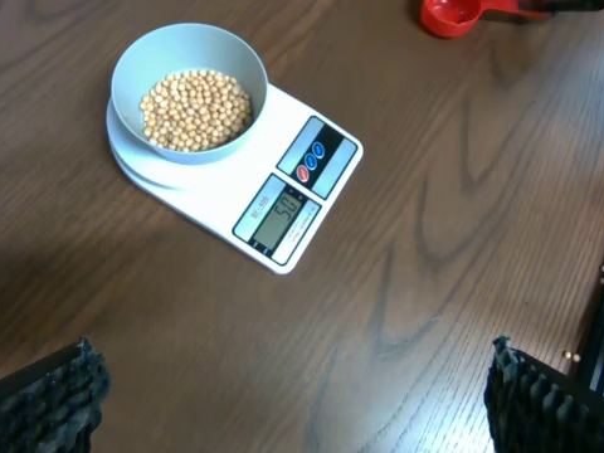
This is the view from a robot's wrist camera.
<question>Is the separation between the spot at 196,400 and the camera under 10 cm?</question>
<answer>No.</answer>
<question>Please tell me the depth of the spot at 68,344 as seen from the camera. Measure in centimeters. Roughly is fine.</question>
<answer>33 cm.</answer>
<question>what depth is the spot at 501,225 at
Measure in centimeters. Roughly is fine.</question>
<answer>41 cm.</answer>
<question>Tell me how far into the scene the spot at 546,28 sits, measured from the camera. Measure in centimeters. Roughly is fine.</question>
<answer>50 cm.</answer>
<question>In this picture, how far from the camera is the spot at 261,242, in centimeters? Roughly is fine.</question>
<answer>35 cm.</answer>
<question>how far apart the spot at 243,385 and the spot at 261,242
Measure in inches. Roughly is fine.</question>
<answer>5 in.</answer>
